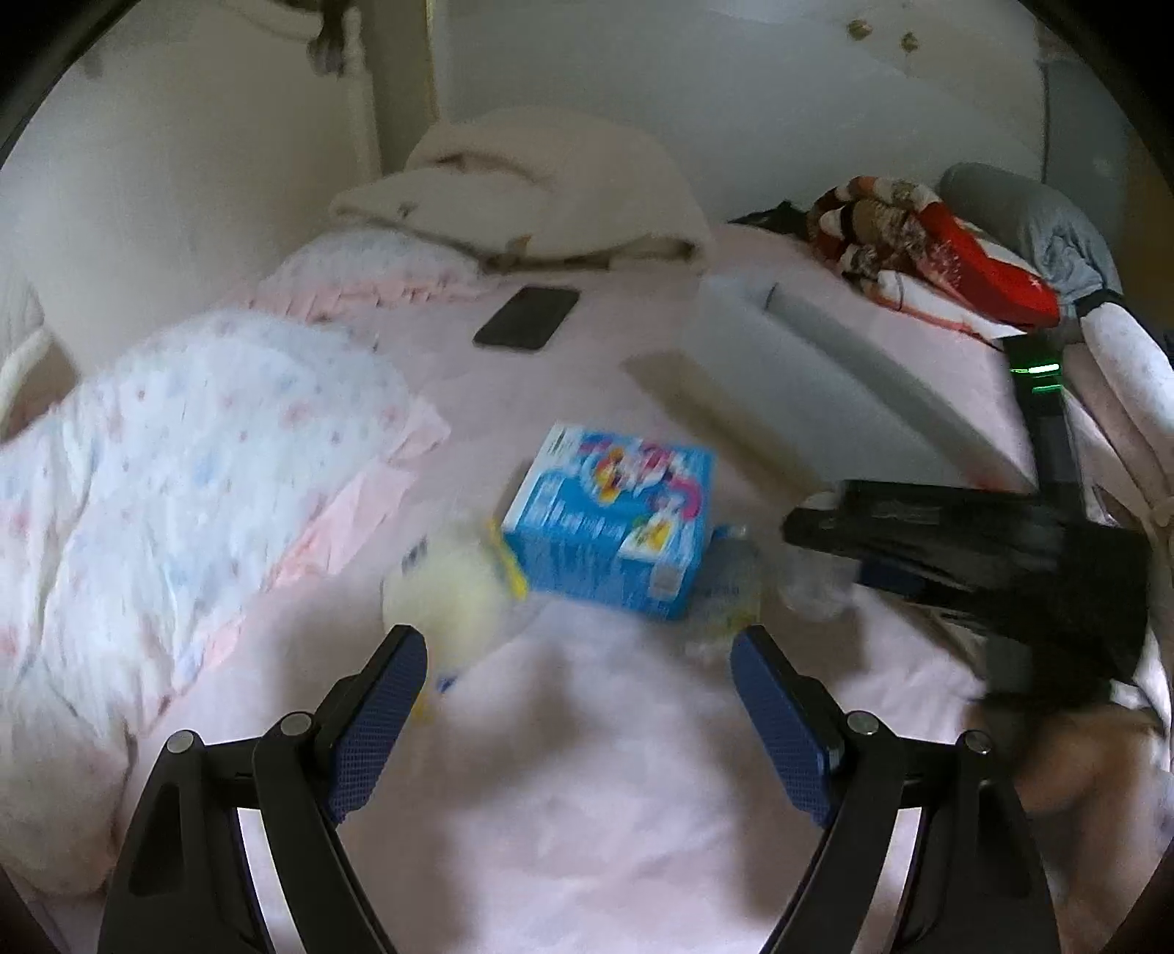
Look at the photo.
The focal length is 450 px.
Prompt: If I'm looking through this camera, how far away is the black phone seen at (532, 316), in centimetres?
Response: About 49.1 centimetres

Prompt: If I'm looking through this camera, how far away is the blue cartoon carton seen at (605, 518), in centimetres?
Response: About 22.1 centimetres

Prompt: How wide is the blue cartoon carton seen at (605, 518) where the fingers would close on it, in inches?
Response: About 3.8 inches

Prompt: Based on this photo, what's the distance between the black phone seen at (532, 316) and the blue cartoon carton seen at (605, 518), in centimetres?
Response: About 36.0 centimetres

